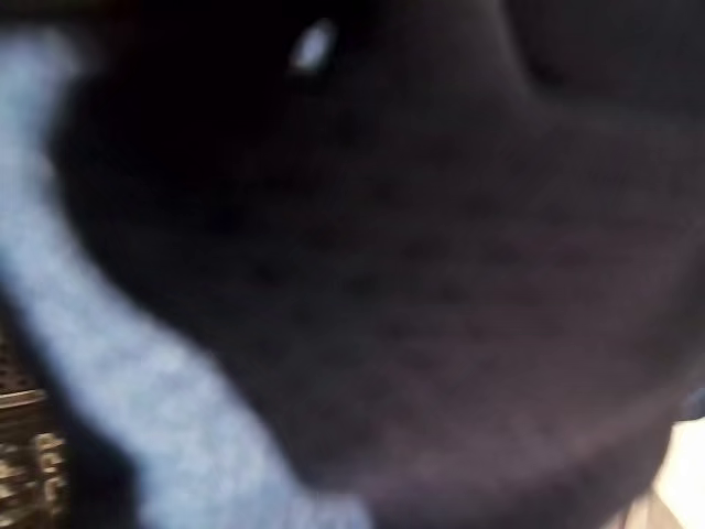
Give me the depth of the surface at x=77, y=212.
A. 99 mm
B. 61 mm
B. 61 mm
What's the range from the camera to the surface at x=586, y=34?
A. 37 mm
B. 10 mm
C. 19 mm
D. 72 mm
D. 72 mm
The surface at x=366, y=169 is how far from the camera?
A. 36 mm
B. 71 mm
B. 71 mm
What's the straight distance from the surface at x=441, y=417 over to the surface at x=77, y=212?
A. 168 mm
B. 339 mm
C. 41 mm
D. 83 mm
D. 83 mm
please estimate depth for the surface at x=441, y=417
A. 126 mm
B. 79 mm
C. 200 mm
D. 317 mm
B. 79 mm
What is the distance between the camera and the surface at x=424, y=485?
A. 78 mm
B. 54 mm
A. 78 mm
Let me know whether the surface at x=344, y=201 is farther from the camera than 30 mm.
A. No
B. Yes
B. Yes
Would you say the surface at x=456, y=53 sits under 100 mm away from the camera?
A. Yes
B. No
A. Yes
